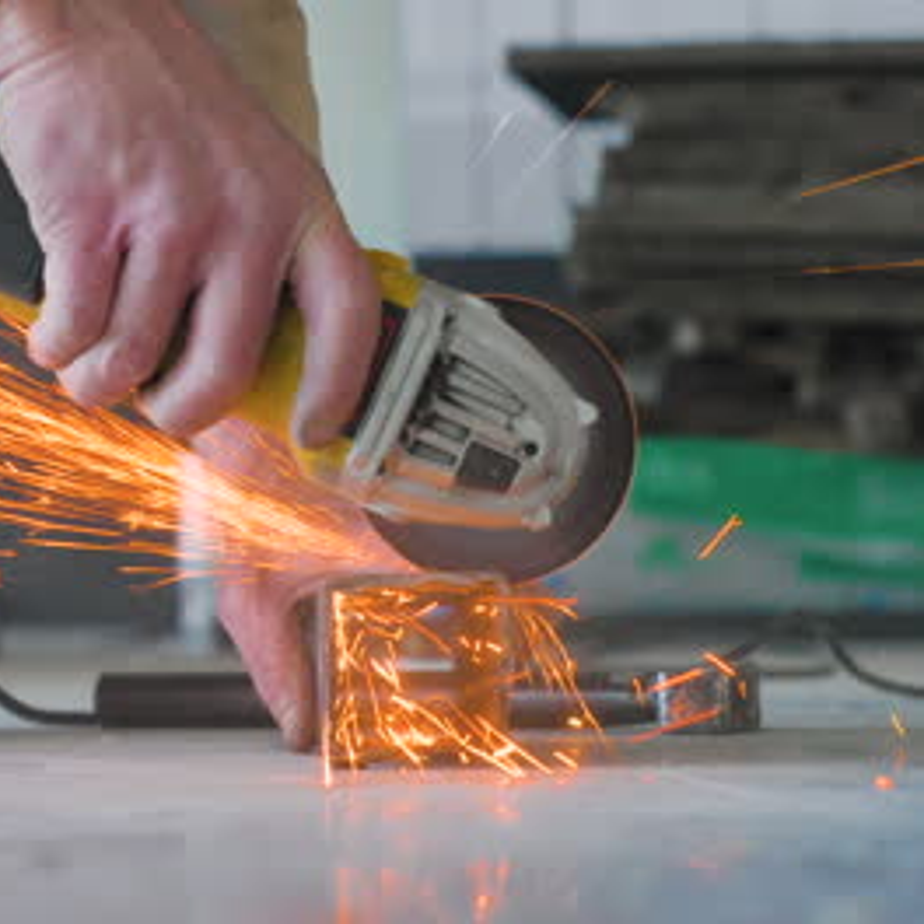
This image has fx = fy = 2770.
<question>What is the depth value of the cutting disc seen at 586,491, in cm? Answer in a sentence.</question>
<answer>The depth of the cutting disc seen at 586,491 is 98 cm.</answer>
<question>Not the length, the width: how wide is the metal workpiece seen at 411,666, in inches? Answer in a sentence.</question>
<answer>The span of the metal workpiece seen at 411,666 from edge to edge is 3 in.</answer>
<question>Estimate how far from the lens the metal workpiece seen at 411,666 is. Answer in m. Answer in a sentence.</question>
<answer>The camera is separated from the metal workpiece seen at 411,666 by 0.99 m.</answer>
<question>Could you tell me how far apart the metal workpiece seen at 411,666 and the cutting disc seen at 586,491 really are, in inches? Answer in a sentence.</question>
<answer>The 3D distance between the metal workpiece seen at 411,666 and the cutting disc seen at 586,491 comes to 3 in.</answer>
